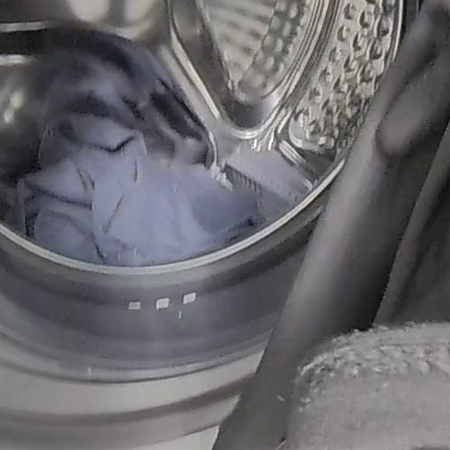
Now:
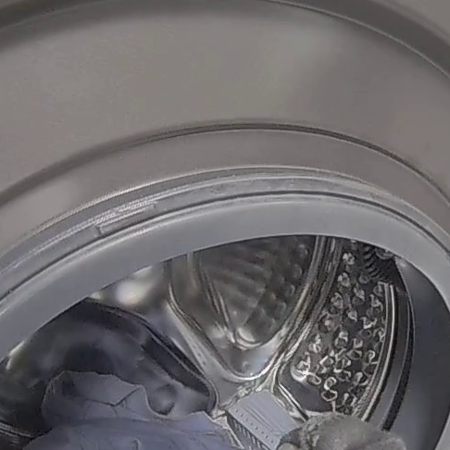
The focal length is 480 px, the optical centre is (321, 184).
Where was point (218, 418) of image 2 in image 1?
[218, 173]
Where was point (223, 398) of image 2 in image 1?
[223, 154]
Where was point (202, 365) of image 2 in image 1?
[203, 116]
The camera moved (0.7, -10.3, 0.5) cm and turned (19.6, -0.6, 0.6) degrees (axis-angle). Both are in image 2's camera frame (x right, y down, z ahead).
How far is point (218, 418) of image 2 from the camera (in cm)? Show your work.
Match in image 1: (218, 173)
Lens distortion: too large to triangulate
Depth ≈ 54.0 cm
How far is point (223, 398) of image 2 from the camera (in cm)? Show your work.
Match in image 1: (223, 154)
Lens distortion: too large to triangulate
Depth ≈ 54.9 cm
